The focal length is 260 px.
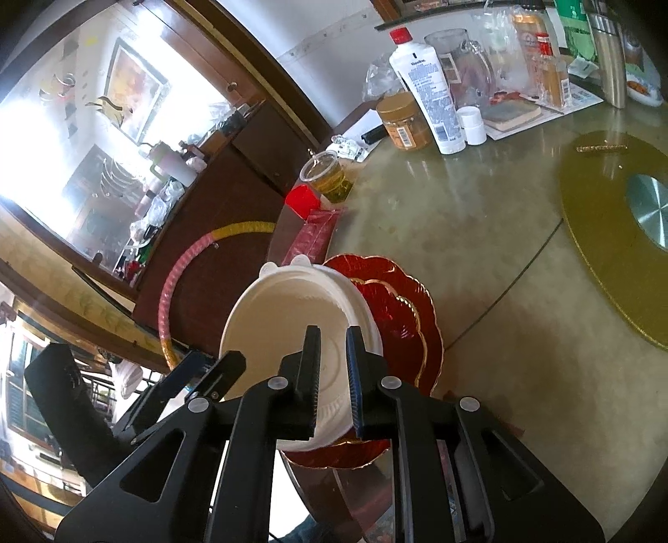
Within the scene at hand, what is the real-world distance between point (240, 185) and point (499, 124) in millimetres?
1099

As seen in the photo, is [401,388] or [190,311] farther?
[190,311]

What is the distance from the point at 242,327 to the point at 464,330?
21.4 cm

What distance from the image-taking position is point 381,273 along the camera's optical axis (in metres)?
0.233

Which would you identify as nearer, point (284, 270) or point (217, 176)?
point (284, 270)

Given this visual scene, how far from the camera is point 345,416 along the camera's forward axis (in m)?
0.151

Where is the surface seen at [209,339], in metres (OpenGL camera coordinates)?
(-0.518, -0.285, -0.994)

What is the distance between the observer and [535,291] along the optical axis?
19.9 cm

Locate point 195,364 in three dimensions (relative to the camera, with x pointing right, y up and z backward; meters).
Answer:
(-0.123, -0.084, -0.201)

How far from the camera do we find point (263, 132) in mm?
1191

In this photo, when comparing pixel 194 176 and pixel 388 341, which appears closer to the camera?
pixel 388 341

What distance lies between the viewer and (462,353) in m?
0.220

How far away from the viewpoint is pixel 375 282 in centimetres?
24.0

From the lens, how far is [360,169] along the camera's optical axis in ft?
1.481

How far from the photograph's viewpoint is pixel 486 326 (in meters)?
0.218

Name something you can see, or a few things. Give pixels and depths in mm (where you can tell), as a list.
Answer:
- jar [403,120]: 314 mm
- bowls [284,308]: 223 mm
- gold turntable [606,233]

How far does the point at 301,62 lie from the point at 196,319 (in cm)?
169.1

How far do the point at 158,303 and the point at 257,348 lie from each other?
0.887m
